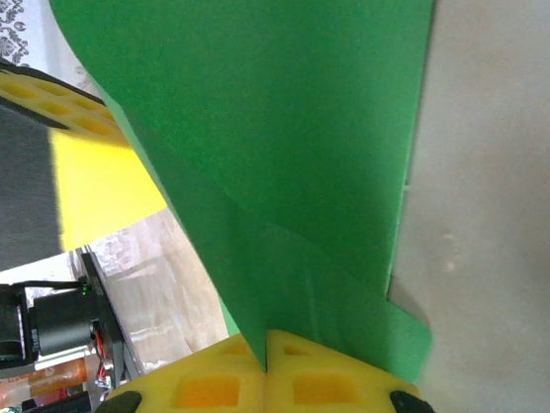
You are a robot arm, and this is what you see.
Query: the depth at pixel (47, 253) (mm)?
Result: 108 millimetres
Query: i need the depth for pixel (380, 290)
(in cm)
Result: 7.3 centimetres
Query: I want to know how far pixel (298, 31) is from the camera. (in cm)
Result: 7.0 centimetres
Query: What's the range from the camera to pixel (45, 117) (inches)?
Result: 3.9 inches
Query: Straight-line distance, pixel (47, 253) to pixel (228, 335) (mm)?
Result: 68 millimetres
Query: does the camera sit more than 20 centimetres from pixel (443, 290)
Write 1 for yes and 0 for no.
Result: 0
